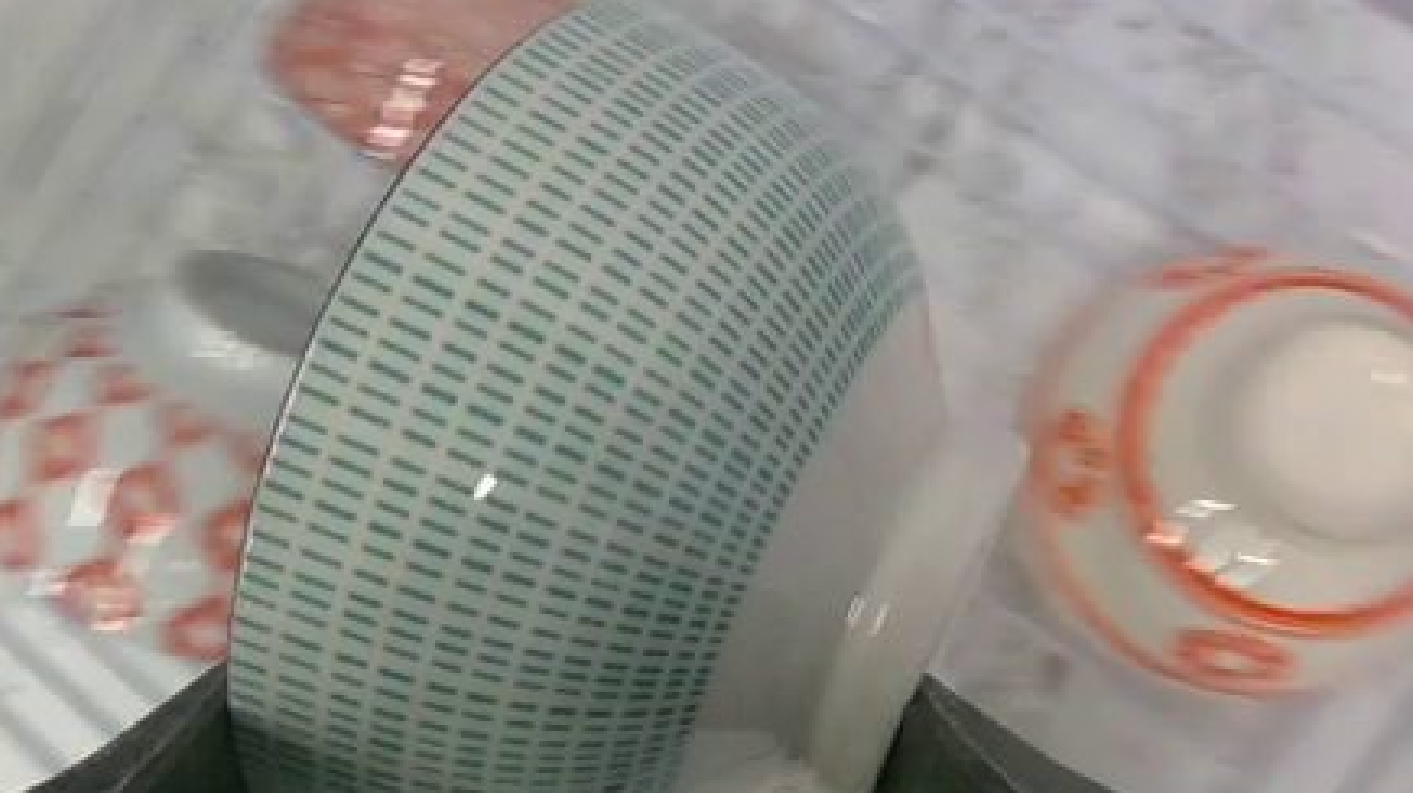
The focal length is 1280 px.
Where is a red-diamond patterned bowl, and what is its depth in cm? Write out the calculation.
Pixel: (105, 466)
Edge pixels: (69, 615), (162, 274)
Span in the image = √((162 − 69)² + (615 − 274)²) = 353 px
Physical span ≈ 7.5 cm
Depth = focal length × physical span / span in the image = 1280 × 7.5 / 353 = 27.2 cm
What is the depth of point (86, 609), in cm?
26.1
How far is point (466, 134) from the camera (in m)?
0.118
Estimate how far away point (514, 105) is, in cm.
12.0
